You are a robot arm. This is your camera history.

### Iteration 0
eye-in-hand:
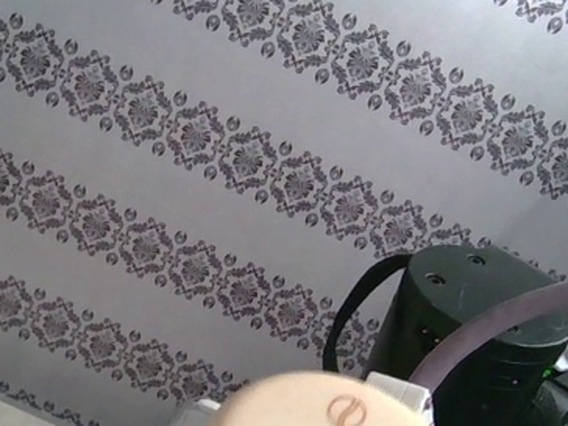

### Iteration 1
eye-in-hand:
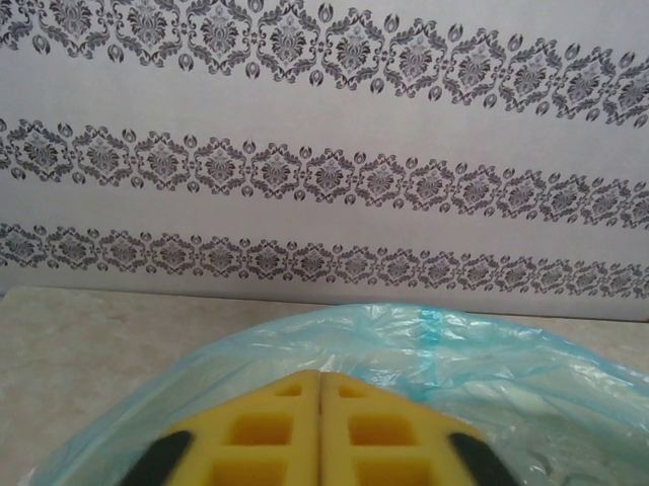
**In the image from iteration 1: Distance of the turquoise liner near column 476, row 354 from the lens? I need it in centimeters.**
19.5 cm

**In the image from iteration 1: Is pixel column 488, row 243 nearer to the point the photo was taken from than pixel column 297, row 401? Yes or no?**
No

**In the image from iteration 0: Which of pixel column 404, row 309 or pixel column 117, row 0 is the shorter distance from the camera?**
Pixel column 404, row 309

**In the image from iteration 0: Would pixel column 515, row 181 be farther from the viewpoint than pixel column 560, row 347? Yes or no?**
Yes

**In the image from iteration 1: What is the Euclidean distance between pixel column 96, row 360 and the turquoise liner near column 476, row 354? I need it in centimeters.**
43.4 cm

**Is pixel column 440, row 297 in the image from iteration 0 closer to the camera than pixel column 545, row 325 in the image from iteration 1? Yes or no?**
Yes

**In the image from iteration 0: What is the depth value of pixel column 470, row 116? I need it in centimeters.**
65.0 cm

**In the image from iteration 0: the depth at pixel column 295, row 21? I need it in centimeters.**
61.6 cm

